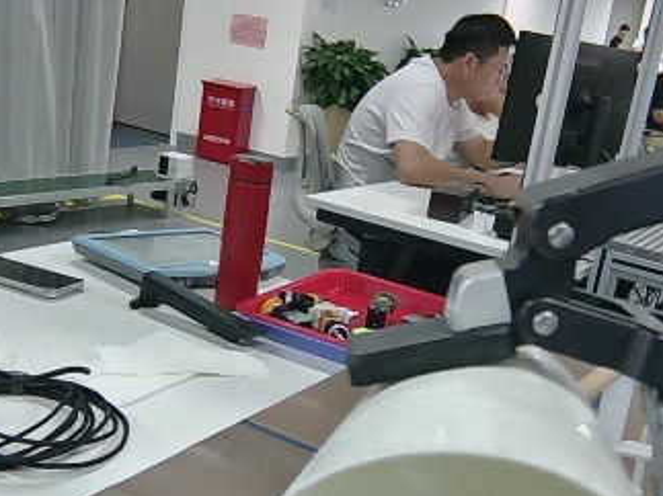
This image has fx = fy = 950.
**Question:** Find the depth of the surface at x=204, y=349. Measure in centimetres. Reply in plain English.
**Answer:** 121.7 cm or so.

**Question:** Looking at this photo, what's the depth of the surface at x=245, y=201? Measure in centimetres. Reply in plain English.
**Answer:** The depth is 134.2 cm.

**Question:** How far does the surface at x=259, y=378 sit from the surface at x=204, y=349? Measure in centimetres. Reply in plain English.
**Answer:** My estimate is 9.9 cm.

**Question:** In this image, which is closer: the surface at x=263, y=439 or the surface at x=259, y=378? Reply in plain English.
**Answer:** It looks like the surface at x=263, y=439 is nearer.

